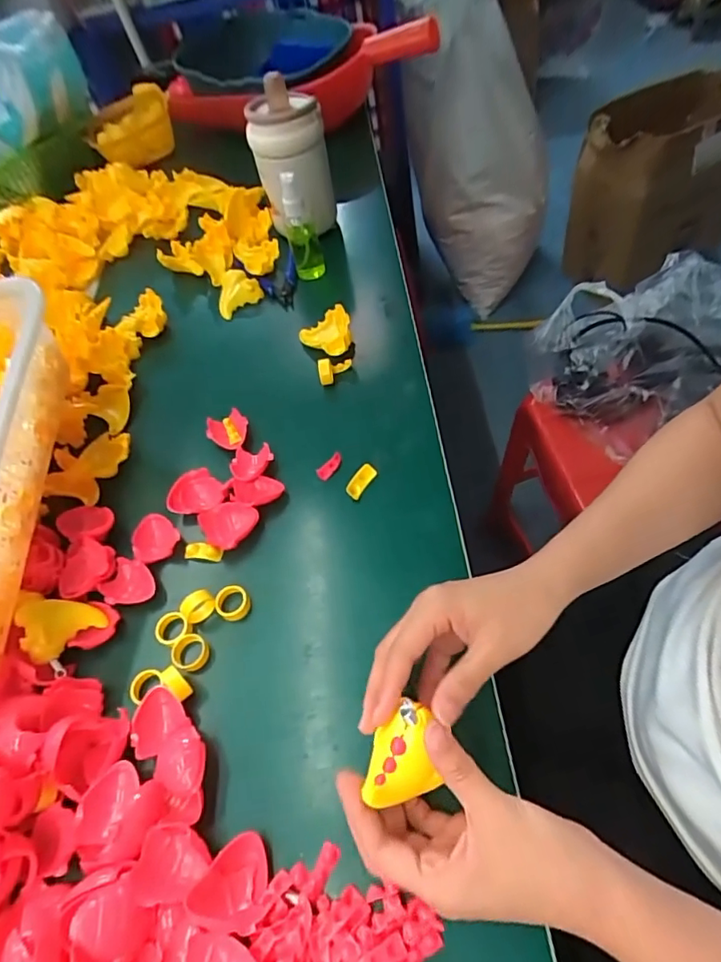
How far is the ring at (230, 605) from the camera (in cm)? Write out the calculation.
Opposite edges: (233, 584), (233, 622)
True size ≈ 3.0 cm
Size in pixels = 622 − 584 = 38 px
Focal length ≈ 540 px
Depth = focal length × true size ÷ size in pixels = 540 × 3.0 ÷ 38 = 42.6 cm
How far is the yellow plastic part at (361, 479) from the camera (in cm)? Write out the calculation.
Opposite edges: (372, 465), (349, 496)
True size ≈ 3.4 cm
Size in pixels = √((372 − 349)² + (496 − 465)²) = 39 px
Depth = focal length × true size ÷ size in pixels = 540 × 3.4 ÷ 39 = 47.1 cm
